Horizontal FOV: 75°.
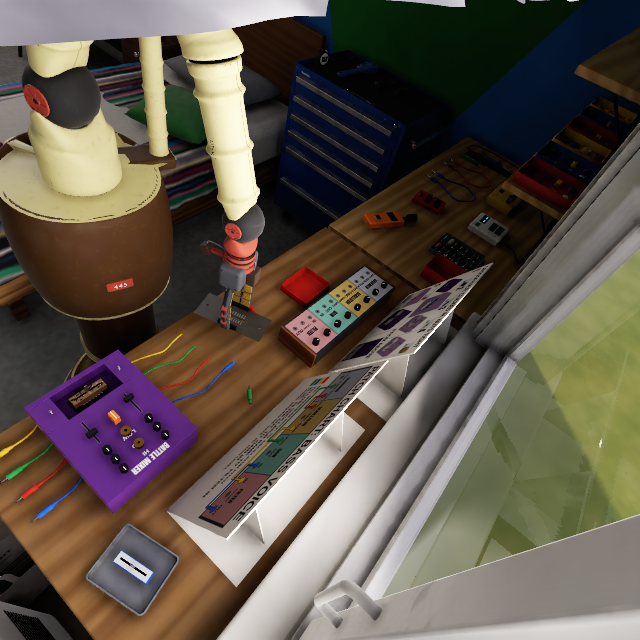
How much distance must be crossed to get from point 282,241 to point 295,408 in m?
1.94

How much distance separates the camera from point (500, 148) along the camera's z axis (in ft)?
7.00

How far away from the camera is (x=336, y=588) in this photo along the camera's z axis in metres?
0.40

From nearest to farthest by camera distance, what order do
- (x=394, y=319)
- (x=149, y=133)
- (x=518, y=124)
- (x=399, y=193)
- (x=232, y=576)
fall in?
(x=232, y=576) → (x=149, y=133) → (x=394, y=319) → (x=399, y=193) → (x=518, y=124)

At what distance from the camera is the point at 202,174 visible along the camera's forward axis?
2.25 metres

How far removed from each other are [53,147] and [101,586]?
31.75 inches

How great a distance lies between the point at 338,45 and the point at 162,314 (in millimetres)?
1810

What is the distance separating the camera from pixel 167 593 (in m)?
0.73

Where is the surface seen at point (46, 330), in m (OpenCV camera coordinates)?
(-1.277, 0.049, 1.944)

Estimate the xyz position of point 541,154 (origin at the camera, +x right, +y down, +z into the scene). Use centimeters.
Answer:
(69.8, -52.2, 131.3)

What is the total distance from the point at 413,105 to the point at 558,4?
670 mm

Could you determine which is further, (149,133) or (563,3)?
(563,3)

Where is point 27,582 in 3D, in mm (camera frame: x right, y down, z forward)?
(-864, 776, 1230)

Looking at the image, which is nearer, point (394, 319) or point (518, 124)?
point (394, 319)

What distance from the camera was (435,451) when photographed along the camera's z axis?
2.983ft

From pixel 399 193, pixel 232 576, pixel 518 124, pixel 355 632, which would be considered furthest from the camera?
pixel 518 124

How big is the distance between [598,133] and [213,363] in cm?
159.2

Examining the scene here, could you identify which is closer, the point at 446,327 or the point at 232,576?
the point at 232,576

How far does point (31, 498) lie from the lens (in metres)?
0.77

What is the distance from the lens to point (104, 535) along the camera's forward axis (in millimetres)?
758

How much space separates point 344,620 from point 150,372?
69.1cm

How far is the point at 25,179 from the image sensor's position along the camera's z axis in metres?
0.89

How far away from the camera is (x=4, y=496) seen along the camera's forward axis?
76.2 cm
